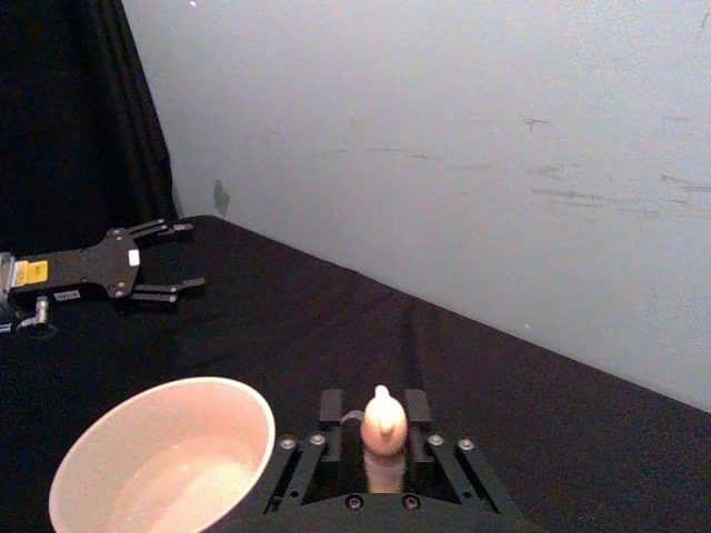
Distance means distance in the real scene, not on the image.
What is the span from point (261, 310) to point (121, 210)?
2.025 ft

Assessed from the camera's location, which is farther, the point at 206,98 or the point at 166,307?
the point at 206,98

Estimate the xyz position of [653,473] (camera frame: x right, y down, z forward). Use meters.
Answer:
(0.214, 0.147, 0.308)

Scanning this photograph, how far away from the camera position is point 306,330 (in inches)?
19.64

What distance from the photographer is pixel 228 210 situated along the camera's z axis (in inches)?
33.47

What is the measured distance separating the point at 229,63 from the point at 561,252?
548 millimetres

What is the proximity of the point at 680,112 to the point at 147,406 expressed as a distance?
0.431 m

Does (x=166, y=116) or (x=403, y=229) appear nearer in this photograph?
(x=403, y=229)

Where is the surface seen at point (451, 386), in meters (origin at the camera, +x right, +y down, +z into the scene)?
(0.090, 0.110, 0.400)

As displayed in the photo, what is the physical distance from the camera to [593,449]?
1.081ft

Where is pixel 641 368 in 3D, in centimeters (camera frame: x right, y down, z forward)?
(25.7, 9.0, 38.6)

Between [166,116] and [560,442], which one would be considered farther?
[166,116]

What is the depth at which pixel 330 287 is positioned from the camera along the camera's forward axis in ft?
1.917

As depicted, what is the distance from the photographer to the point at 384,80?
0.470m

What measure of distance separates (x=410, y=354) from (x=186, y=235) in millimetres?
252

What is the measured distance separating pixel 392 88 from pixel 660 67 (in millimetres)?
244

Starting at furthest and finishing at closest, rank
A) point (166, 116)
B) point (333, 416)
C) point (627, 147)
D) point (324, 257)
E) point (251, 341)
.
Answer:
point (166, 116) > point (324, 257) > point (251, 341) > point (627, 147) > point (333, 416)

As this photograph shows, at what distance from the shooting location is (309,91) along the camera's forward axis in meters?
0.560

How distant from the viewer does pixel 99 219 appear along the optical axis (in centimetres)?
95.1

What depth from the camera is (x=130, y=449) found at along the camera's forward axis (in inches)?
12.03

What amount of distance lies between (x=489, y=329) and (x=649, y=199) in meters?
0.198

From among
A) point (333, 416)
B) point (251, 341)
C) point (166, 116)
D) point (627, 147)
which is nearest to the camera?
point (333, 416)

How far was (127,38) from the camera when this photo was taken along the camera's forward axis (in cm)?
85.4
